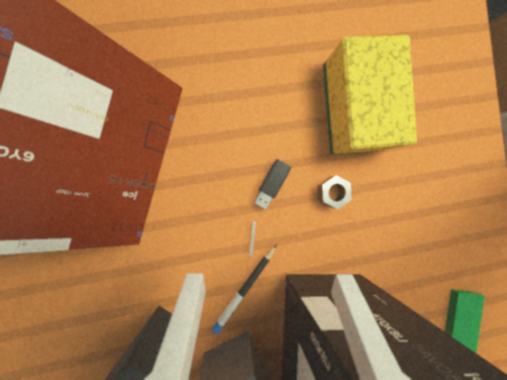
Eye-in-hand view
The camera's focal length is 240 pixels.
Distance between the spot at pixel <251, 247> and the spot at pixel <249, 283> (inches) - 1.2 inches
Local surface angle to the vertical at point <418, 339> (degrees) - 0 degrees
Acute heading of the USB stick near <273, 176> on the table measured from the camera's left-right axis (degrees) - 61 degrees
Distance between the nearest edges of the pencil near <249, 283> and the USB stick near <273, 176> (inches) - 1.3 inches
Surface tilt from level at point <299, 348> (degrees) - 90 degrees
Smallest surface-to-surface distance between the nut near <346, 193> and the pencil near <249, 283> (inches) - 2.2 inches
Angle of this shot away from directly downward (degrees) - 6 degrees
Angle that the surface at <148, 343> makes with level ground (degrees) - 90 degrees
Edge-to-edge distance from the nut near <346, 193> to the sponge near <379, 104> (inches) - 0.8 inches
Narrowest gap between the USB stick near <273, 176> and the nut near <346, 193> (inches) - 1.2 inches
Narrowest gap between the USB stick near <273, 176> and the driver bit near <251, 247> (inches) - 0.5 inches
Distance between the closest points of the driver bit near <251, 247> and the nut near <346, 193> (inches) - 2.4 inches
